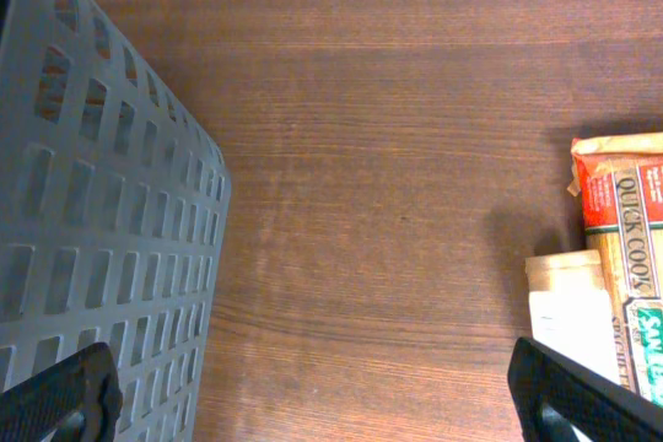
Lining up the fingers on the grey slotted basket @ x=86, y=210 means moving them 0.099 meters to the left and 0.001 meters up.
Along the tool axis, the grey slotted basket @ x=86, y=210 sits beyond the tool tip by 0.086 meters.
